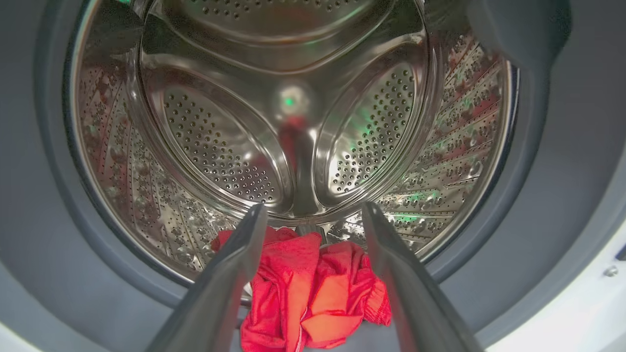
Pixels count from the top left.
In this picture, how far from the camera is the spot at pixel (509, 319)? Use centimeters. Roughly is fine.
14 cm or so.
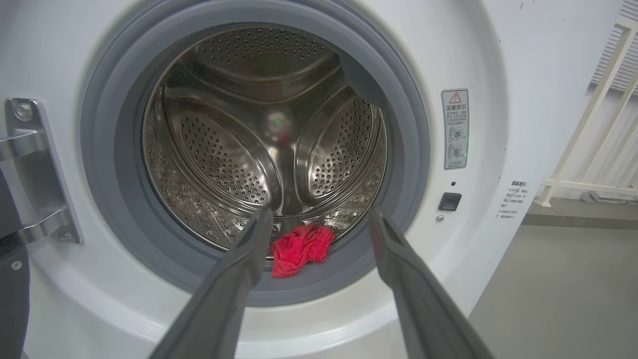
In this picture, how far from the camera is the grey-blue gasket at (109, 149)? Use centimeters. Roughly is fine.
21 cm or so.
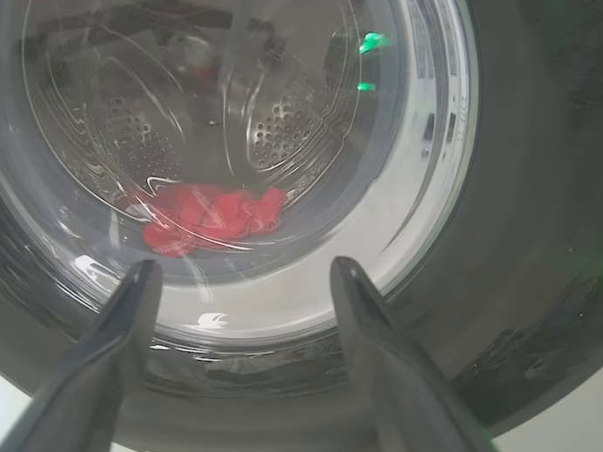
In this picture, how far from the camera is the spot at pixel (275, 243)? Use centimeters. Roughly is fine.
39 cm or so.
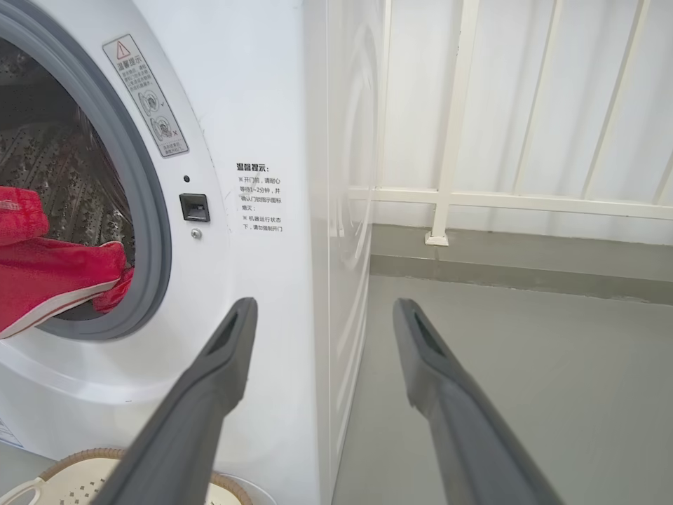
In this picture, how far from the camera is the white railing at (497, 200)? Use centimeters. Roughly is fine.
114 cm or so.
